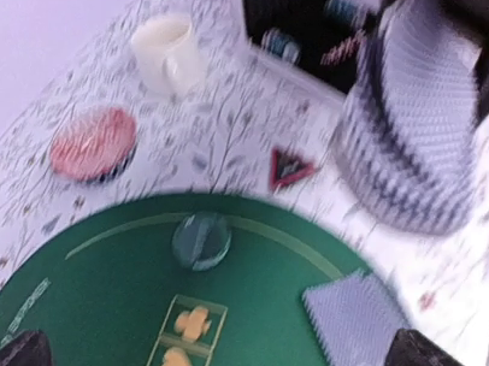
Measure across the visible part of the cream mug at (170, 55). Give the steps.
Physical size ≈ 8.9 cm
Edge pixels: (138, 68), (196, 46)
Apparent size = √((196 − 138)² + (68 − 46)²) = 62 px
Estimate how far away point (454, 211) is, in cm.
11.5
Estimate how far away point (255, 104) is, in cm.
55.2
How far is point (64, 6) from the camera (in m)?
0.675
